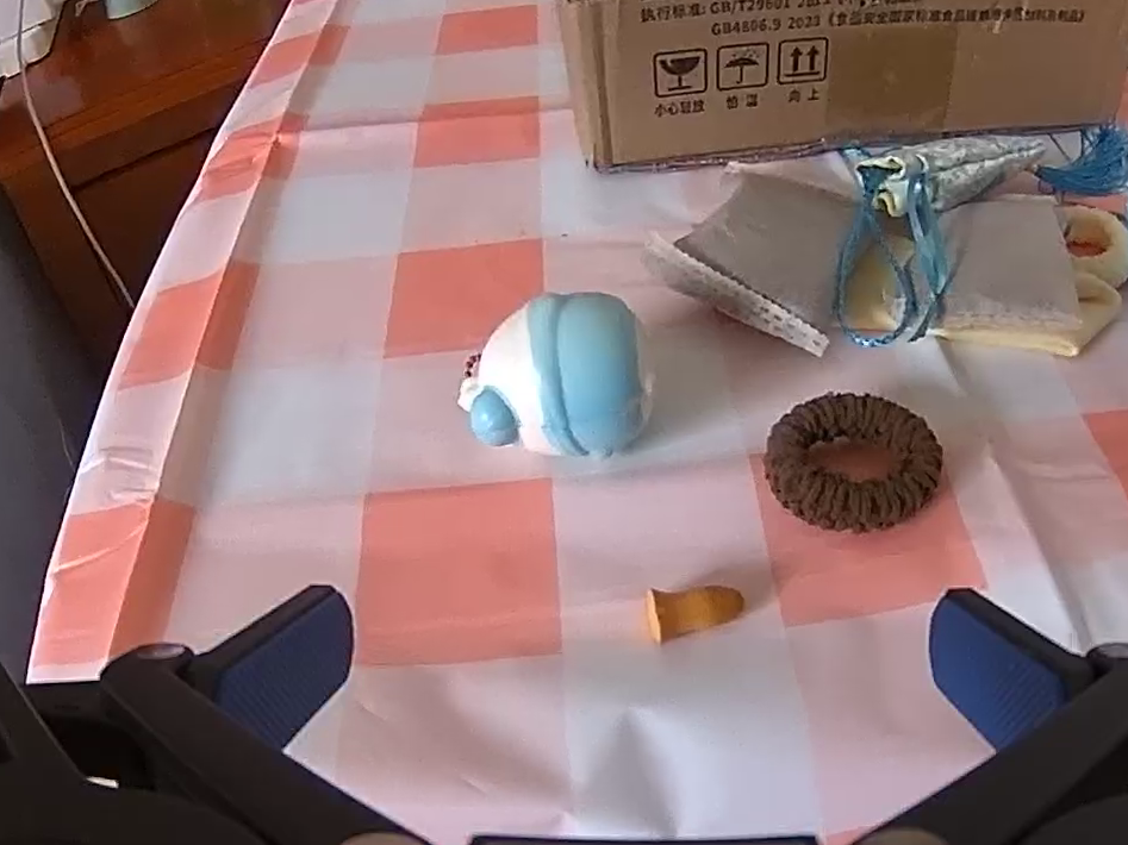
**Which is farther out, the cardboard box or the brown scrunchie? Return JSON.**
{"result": "cardboard box"}

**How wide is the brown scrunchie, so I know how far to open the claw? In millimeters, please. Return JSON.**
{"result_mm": 48}

